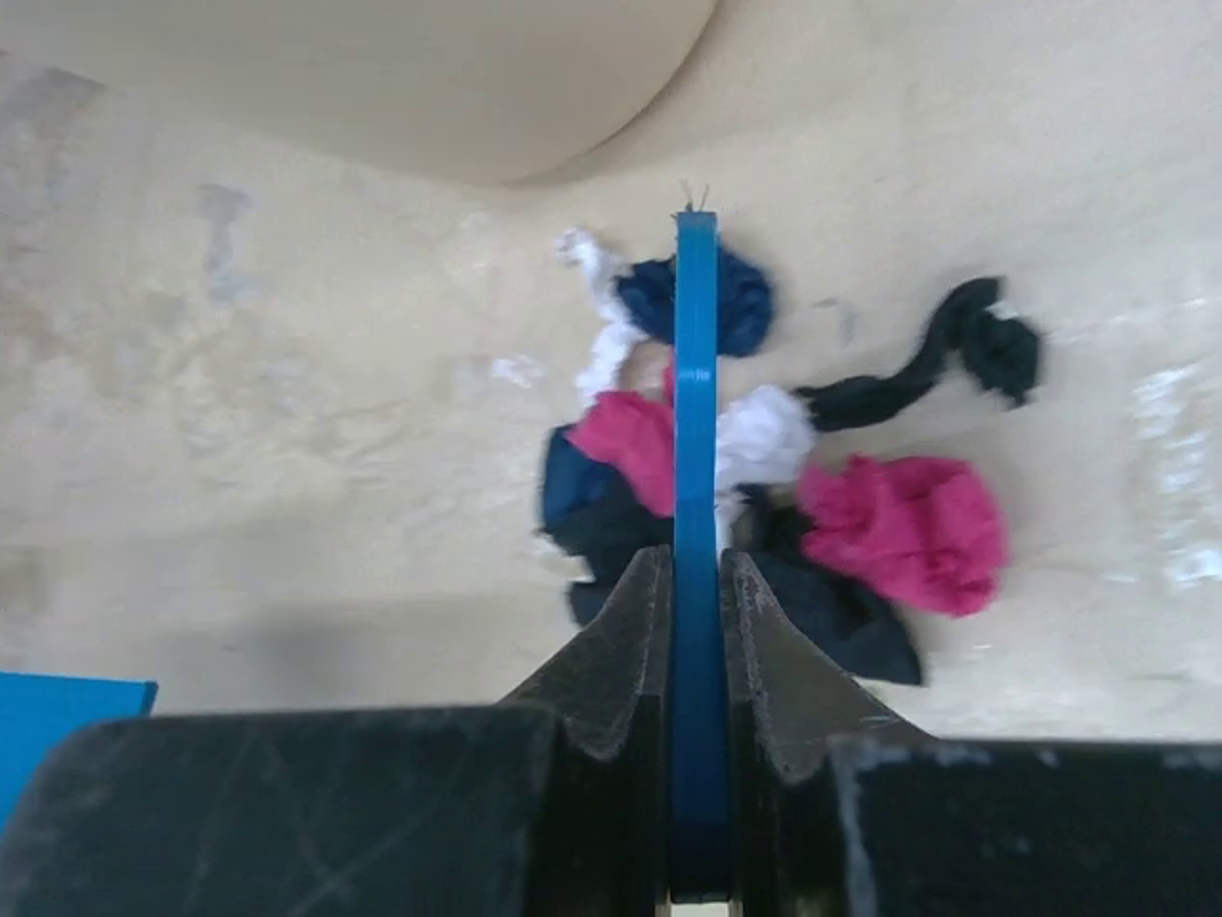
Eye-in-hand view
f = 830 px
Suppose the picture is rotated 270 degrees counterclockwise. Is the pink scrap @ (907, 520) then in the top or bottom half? Bottom.
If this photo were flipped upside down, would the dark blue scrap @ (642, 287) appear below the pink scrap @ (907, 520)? Yes.
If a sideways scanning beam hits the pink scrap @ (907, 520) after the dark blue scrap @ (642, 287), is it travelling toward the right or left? Right.
